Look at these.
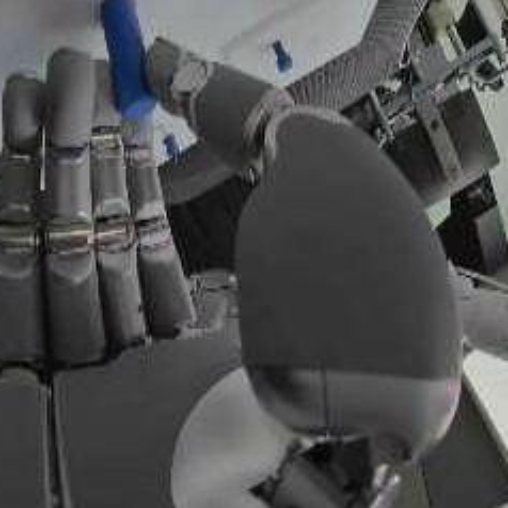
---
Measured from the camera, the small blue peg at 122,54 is nine centimetres away.
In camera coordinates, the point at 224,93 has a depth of eight centimetres.
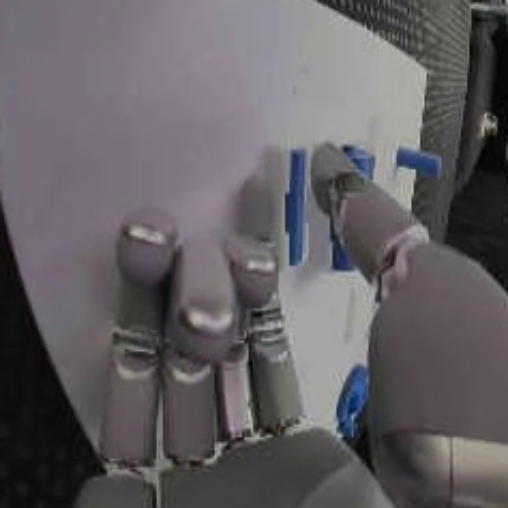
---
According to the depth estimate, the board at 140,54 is nine centimetres from the camera.
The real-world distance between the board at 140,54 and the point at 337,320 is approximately twenty-one centimetres.
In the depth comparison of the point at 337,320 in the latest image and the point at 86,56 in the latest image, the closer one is the point at 86,56 in the latest image.
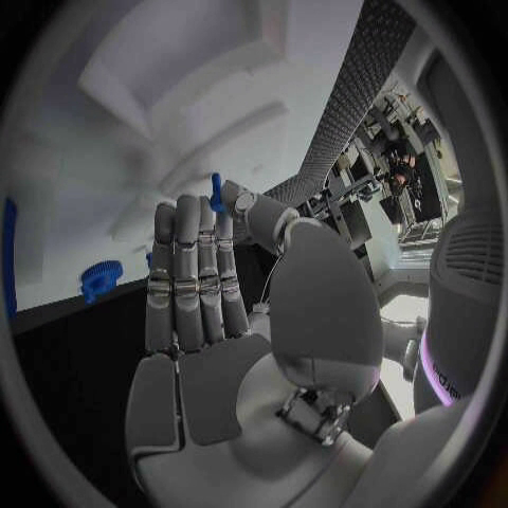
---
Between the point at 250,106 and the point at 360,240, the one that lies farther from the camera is the point at 360,240.
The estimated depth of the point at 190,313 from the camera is eight centimetres.
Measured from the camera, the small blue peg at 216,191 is eleven centimetres away.
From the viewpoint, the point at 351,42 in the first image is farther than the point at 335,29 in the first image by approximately five centimetres.
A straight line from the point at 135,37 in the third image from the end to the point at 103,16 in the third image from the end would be two centimetres long.
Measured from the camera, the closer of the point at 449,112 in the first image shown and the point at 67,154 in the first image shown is the point at 67,154 in the first image shown.
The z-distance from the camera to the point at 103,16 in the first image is nine centimetres.
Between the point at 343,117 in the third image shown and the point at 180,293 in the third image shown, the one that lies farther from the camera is the point at 343,117 in the third image shown.
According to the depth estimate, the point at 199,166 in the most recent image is ten centimetres from the camera.
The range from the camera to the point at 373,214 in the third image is two hundred forty-five centimetres.
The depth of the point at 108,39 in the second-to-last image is eight centimetres.
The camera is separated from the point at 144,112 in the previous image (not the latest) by nine centimetres.
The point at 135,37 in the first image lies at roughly nine centimetres from the camera.
